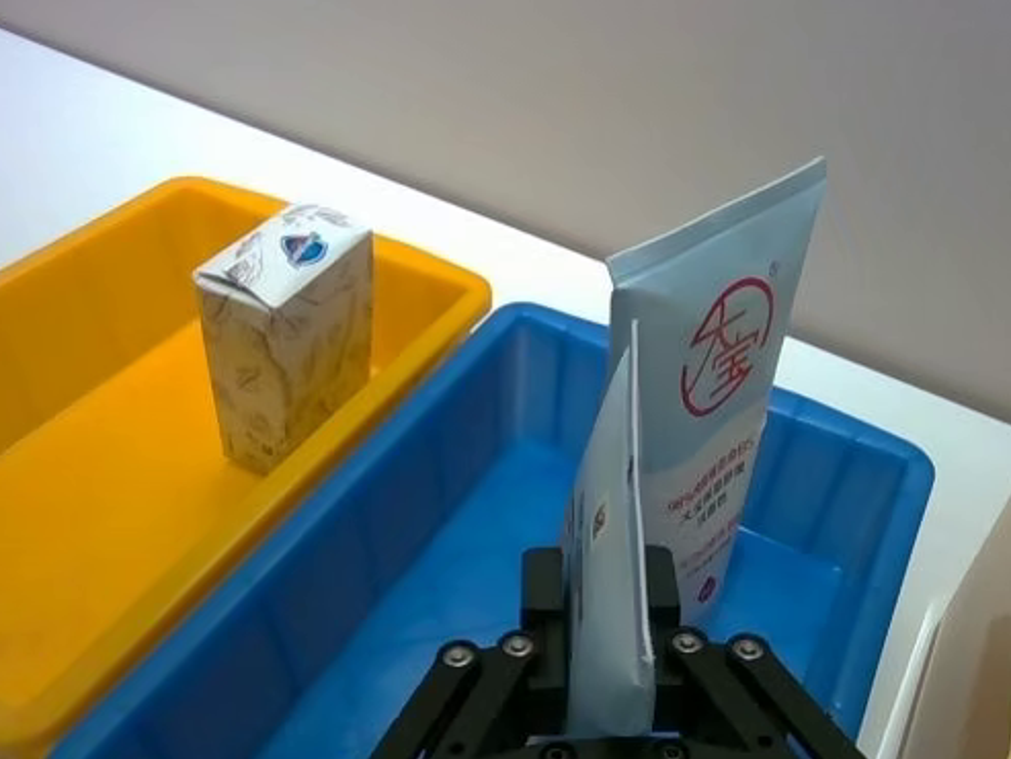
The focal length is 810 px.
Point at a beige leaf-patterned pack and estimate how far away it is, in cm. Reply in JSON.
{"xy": [281, 335], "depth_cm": 27.0}
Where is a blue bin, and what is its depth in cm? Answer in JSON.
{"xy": [382, 634], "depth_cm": 29.2}
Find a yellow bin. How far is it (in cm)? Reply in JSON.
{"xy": [31, 511], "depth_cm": 32.3}
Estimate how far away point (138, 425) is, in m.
0.356
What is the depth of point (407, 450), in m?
0.286
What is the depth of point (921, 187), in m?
0.341
